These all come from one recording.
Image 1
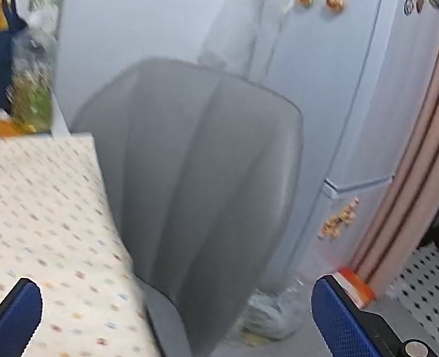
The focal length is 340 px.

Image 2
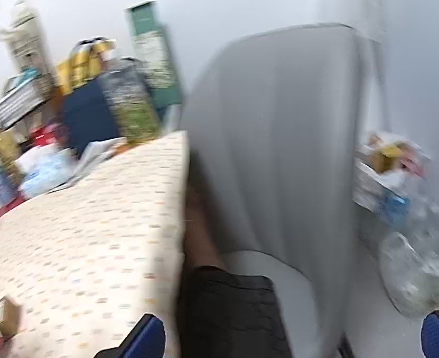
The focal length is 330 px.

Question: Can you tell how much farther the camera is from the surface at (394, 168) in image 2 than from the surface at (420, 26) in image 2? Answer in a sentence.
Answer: The difference in camera distance, the surface at (394, 168) in image 2 minus the surface at (420, 26) in image 2, is 311mm.

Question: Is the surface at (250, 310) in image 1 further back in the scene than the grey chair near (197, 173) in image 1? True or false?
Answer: True

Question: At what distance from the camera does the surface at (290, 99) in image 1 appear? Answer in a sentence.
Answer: Seen from the camera, the surface at (290, 99) in image 1 lies at a depth of 1112mm.

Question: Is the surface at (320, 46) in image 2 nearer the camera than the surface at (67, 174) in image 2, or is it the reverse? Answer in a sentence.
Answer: Between the surface at (320, 46) in image 2 and the surface at (67, 174) in image 2, the one closer to the camera is the surface at (320, 46) in image 2.

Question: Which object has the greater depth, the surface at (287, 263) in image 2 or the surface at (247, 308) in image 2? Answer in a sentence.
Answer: Given the surface at (287, 263) in image 2 and the surface at (247, 308) in image 2, the farther one from the lens is the surface at (287, 263) in image 2.

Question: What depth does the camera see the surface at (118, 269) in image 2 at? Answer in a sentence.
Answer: The camera is separated from the surface at (118, 269) in image 2 by 333mm.

